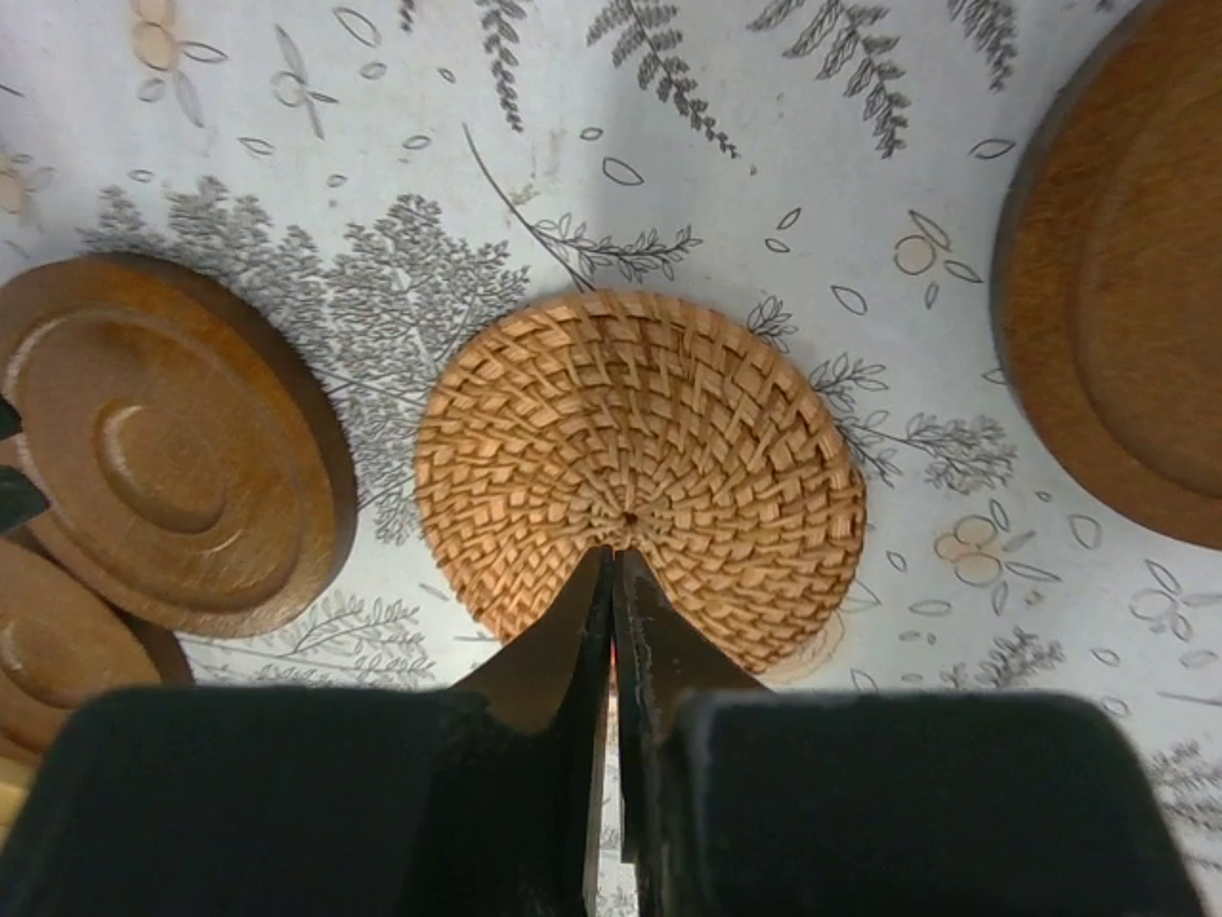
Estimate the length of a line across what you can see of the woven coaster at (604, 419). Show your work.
Physical size ≈ 10.3 cm
Opposite edges: (419, 445), (864, 503)
Size in pixels = √((864 - 419)² + (503 - 445)²) = 449 px
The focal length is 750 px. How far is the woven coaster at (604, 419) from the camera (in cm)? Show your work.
Distance from the camera = focal length × physical size / size in pixels = 750 × 10.3 / 449 = 17.2 cm
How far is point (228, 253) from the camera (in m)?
0.174
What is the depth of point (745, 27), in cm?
13.1
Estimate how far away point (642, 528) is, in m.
0.176
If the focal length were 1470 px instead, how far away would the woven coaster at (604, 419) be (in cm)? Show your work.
Distance from the camera = focal length × physical size / size in pixels = 1470 × 10.3 / 449 = 33.7 cm
